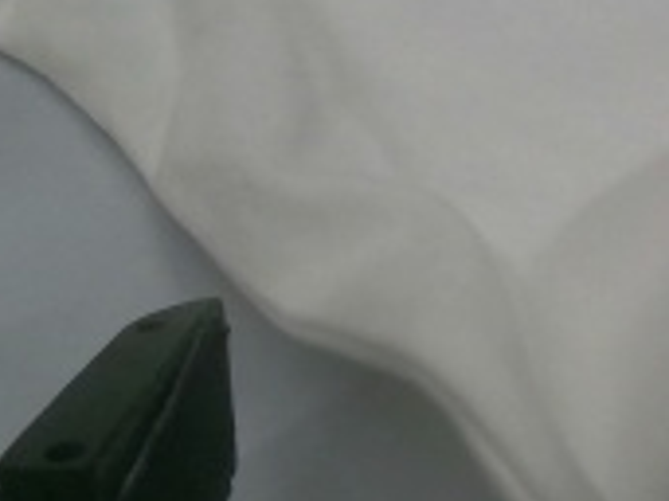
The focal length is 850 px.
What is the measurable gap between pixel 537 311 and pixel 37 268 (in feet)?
0.26

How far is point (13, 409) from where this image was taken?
0.428 feet

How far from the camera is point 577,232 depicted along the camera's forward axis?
0.465 ft

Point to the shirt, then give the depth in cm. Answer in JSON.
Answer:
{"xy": [471, 185], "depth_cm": 14.6}

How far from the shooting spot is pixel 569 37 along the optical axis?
0.17 m

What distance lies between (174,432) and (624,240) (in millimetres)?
87

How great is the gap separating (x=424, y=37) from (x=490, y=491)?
3.49 inches

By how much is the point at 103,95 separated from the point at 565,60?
0.292ft

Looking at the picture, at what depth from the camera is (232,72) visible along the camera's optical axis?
0.15 metres

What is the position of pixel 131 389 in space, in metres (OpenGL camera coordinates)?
(-0.019, -0.013, -0.080)

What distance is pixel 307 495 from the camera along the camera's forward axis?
12.9 centimetres

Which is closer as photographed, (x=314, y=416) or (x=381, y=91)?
(x=314, y=416)

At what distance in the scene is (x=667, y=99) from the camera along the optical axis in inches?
6.61

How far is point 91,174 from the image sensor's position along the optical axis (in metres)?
0.15

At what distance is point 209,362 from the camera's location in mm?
91

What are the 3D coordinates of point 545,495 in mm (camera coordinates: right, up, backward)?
(23, -27, -90)

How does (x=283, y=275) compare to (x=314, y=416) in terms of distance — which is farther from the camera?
(x=314, y=416)
